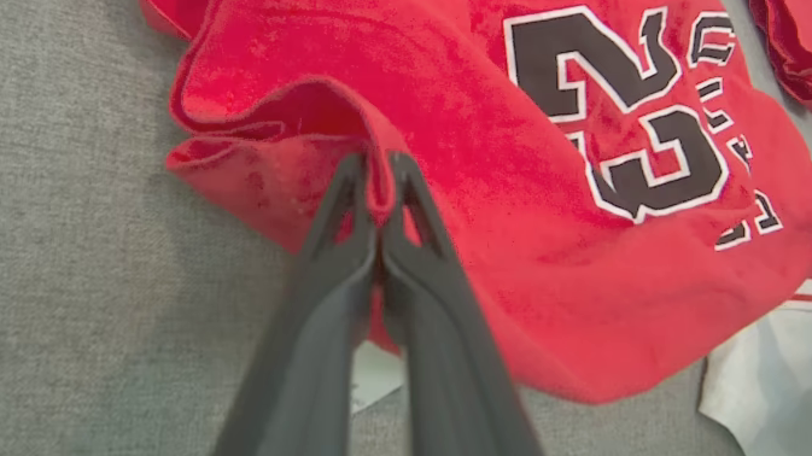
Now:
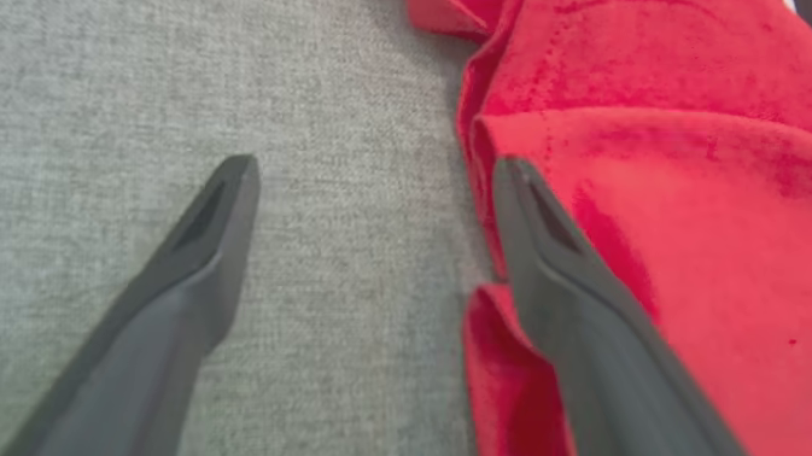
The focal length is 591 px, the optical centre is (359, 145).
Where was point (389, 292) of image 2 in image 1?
[57, 240]
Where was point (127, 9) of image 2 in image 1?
out of view
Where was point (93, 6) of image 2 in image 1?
out of view
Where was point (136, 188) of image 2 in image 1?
out of view
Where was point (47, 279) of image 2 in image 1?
out of view
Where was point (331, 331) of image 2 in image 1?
out of view
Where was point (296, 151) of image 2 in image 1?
out of view
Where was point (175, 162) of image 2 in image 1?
out of view
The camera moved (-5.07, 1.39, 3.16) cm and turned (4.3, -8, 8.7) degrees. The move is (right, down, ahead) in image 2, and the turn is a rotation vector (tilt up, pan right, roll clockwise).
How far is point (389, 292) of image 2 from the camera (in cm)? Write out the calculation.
Same point in image 1: (57, 240)
Lens distortion: small
Corrected for the turn = (57, 240) rotated by (-4.3, 8, -8.7) degrees = (170, 316)
Parallax in x = 170 - 389 = -219 px
Pixels from centre = 170 - 359 = -189 px
Depth = (focal length × move right - pixels from centre × move ahead) / parallax = (591 × (-5.07) - (-189) × 3.16) / (-219) = (-2996.37 - (-597.24)) / (-219) = -2399.13 / (-219) = 11.0 cm
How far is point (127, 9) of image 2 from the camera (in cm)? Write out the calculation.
Same point in image 1: out of view, so can't triangulate
Estimated depth ≈ 11.1 cm
